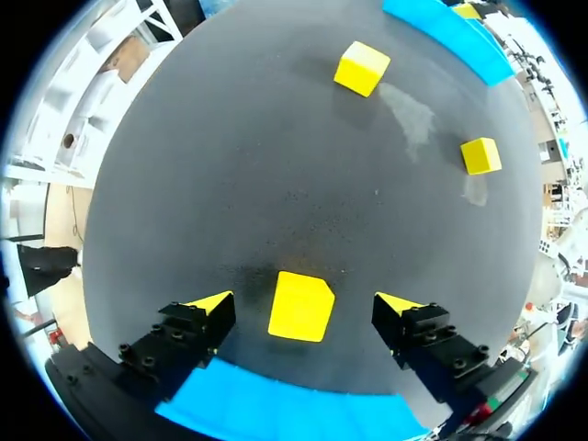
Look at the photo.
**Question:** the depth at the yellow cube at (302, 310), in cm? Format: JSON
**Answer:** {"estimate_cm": 9.2}

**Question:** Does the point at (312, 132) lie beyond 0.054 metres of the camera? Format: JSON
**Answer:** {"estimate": true}

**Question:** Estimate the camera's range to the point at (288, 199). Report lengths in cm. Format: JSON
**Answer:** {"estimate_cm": 11.9}

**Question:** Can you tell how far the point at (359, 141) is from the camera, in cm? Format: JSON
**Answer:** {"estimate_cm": 12.2}

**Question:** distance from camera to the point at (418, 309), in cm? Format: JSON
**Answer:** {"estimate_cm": 7.7}

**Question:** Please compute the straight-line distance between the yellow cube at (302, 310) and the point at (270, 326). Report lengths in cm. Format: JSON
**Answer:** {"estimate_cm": 2.0}

